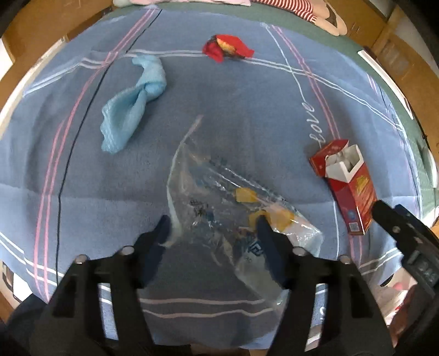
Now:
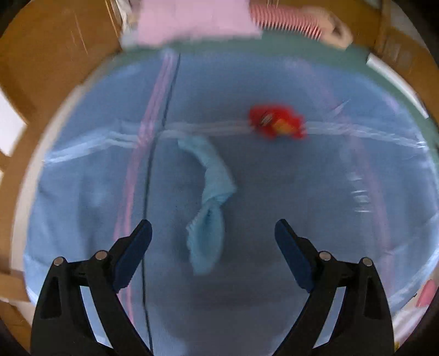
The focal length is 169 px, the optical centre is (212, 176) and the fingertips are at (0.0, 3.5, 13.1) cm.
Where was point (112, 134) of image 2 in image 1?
[83, 59]
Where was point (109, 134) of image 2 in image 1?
[80, 60]
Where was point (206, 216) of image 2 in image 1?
[132, 100]
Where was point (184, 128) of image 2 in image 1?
[143, 52]
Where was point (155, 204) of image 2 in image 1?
[97, 102]
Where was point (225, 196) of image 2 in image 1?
[153, 86]
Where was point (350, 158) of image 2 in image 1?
[303, 93]
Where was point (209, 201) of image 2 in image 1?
[139, 90]
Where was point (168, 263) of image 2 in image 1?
[91, 150]
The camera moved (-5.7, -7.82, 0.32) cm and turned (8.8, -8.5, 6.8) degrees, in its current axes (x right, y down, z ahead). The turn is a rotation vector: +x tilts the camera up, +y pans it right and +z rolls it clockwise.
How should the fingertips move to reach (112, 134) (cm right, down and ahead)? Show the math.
Match in image 1: (83, 59)
Lens distortion: too large to triangulate
Depth by eye ≈ 23.1 cm
Right of the camera ≈ -16.0 cm
Down from the camera ≈ -6.8 cm
Offset = (right, down, depth) - fingertips = (-16.0, -6.8, 23.1) - (0.0, 3.5, 13.1) = (-16.0, -10.3, 10.0) cm
Would closing now pinch that exact spot? no
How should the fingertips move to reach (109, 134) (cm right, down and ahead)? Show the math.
Match in image 1: (80, 60)
Lens distortion: too large to triangulate
Depth by eye ≈ 23.2 cm
Right of the camera ≈ -16.9 cm
Down from the camera ≈ -6.8 cm
Offset = (right, down, depth) - fingertips = (-16.9, -6.8, 23.2) - (0.0, 3.5, 13.1) = (-16.9, -10.3, 10.1) cm
Would closing now pinch that exact spot? no
